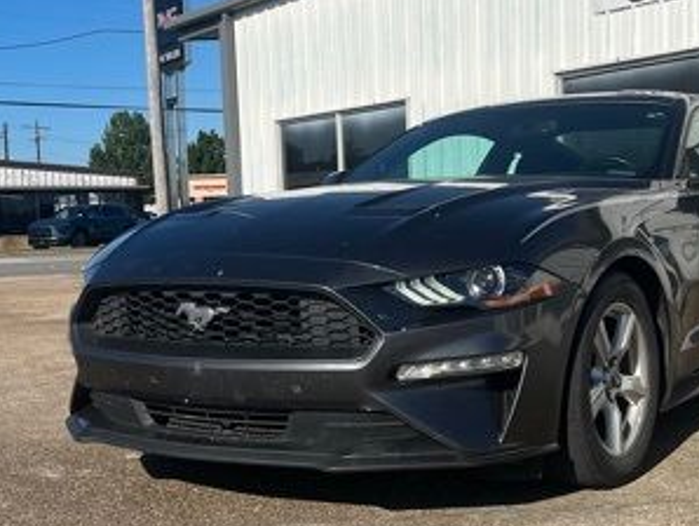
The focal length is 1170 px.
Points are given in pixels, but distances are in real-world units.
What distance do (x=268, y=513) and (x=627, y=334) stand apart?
1350mm

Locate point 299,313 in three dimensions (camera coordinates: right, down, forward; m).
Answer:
(-0.15, 0.15, 3.54)

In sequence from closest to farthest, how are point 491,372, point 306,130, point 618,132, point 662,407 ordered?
point 491,372, point 662,407, point 618,132, point 306,130

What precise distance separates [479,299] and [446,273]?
129 millimetres

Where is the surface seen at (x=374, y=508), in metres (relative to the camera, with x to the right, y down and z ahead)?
(0.08, 0.79, 3.79)

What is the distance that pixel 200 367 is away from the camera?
3.62 m

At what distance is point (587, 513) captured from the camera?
11.9 ft

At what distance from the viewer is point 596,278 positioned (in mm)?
3754

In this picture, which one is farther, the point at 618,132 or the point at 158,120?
the point at 158,120

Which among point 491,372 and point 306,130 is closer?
point 491,372

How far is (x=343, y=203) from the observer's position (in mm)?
4256

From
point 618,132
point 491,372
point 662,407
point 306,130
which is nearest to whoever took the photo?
point 491,372

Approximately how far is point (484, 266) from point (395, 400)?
498 mm

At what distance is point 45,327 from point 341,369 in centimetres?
723

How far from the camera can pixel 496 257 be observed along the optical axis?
354cm

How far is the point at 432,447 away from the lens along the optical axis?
3.40 meters

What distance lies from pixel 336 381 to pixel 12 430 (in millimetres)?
2579

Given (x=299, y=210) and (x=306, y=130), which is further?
(x=306, y=130)

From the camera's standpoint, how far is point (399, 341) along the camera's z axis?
11.1ft

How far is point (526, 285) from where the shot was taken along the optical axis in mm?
3512

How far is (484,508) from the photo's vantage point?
147 inches

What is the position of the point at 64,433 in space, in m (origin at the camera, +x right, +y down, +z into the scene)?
(-1.26, 0.76, 5.32)

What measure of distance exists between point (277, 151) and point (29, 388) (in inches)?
370
